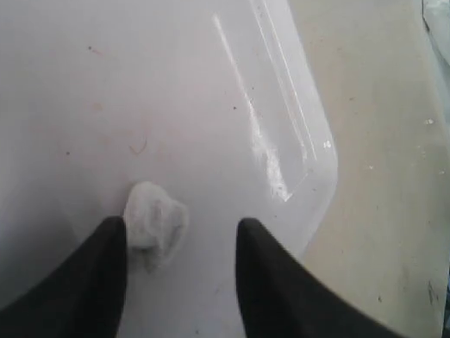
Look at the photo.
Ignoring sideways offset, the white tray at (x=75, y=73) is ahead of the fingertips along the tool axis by 3.2 centimeters.
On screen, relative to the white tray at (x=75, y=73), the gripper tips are lower.
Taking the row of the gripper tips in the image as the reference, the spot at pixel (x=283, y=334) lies below it.
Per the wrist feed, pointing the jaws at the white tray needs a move up.
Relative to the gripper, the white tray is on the left.
